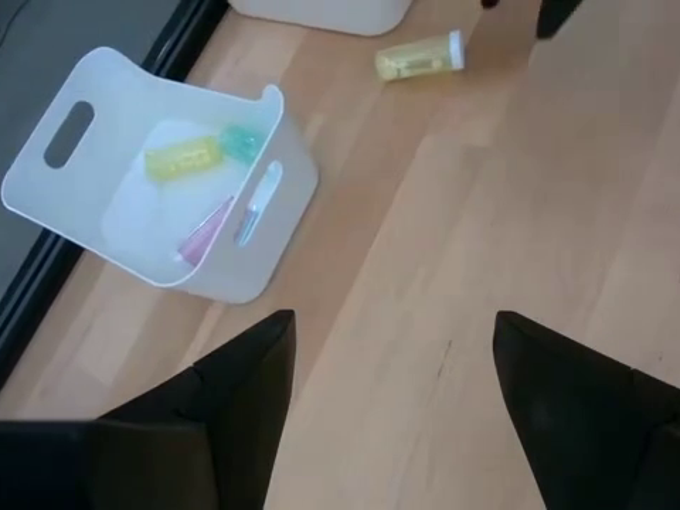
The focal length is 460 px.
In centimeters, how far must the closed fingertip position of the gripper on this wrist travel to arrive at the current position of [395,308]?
18.7

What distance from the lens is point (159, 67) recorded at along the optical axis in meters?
0.420

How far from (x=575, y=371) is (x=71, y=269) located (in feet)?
1.375

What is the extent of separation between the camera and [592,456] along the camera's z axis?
0.066m

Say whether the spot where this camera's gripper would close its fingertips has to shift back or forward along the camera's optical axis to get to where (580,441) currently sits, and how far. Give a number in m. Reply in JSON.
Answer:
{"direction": "back", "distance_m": 0.041}

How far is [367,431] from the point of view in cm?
27.4

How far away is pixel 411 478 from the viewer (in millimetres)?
258

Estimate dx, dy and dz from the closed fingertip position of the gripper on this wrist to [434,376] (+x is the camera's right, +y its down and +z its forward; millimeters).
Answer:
(44, 52, 163)

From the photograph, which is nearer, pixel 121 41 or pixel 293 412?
pixel 293 412

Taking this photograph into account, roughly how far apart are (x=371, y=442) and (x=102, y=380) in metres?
0.213

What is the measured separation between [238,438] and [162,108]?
0.376m

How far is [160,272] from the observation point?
35.8 centimetres

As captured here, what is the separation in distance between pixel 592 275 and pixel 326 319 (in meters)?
0.166

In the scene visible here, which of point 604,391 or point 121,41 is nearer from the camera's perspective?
point 604,391

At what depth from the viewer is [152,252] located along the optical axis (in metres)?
0.368

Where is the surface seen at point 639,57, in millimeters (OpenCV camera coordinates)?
(200, -132, 299)

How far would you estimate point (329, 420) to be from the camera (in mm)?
284

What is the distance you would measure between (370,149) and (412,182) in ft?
0.146

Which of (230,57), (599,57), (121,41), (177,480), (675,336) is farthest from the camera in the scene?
(121,41)

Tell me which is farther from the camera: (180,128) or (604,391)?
(180,128)

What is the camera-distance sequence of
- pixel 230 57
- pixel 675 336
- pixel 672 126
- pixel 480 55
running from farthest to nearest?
pixel 230 57, pixel 480 55, pixel 672 126, pixel 675 336

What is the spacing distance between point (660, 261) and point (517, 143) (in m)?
0.113

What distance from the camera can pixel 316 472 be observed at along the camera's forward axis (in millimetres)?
275

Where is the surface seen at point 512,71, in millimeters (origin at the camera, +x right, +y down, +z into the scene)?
(124, -132, 325)

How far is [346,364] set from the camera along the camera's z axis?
29.2 centimetres

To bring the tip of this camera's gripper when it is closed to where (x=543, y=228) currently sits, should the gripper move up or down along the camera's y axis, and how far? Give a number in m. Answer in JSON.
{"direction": "up", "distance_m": 0.036}

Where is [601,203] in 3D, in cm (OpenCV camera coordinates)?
(16.0, -3.2, 27.5)
